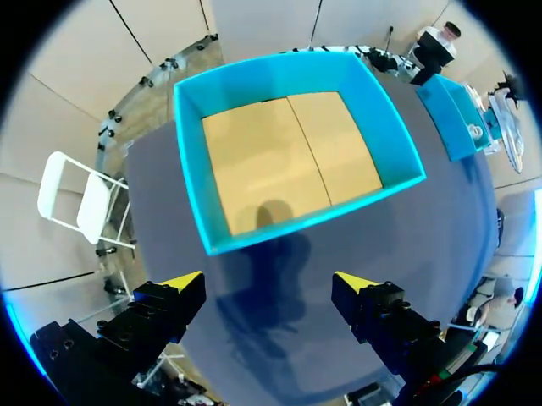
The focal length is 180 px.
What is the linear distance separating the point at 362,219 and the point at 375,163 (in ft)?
0.45

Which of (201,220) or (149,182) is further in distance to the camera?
(149,182)

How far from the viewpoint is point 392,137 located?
0.27 metres

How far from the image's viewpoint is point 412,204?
1.186 ft

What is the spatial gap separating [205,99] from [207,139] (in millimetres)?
93

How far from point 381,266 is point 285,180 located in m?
0.30

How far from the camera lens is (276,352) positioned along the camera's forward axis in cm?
32.7

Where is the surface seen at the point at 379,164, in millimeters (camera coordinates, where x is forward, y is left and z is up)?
(343, -250, 97)

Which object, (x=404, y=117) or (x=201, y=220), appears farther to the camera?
(x=404, y=117)

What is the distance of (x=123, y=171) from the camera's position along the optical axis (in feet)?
3.83

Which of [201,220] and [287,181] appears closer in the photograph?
[201,220]

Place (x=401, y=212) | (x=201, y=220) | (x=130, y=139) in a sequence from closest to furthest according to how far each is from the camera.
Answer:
(x=201, y=220), (x=401, y=212), (x=130, y=139)

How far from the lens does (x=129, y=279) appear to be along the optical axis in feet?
3.48

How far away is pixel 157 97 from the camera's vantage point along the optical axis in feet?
4.01

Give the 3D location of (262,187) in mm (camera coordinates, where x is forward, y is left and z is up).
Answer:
(353, 15, 39)

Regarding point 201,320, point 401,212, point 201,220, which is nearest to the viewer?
point 201,220

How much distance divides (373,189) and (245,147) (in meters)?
0.30

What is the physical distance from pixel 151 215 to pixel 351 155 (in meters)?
0.48

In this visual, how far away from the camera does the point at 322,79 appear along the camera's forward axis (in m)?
0.32

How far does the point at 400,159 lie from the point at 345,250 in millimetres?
222

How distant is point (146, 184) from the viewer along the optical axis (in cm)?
35.5

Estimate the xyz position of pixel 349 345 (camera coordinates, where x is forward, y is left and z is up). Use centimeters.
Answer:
(32.7, -20.7, -35.9)

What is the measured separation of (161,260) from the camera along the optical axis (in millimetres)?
341
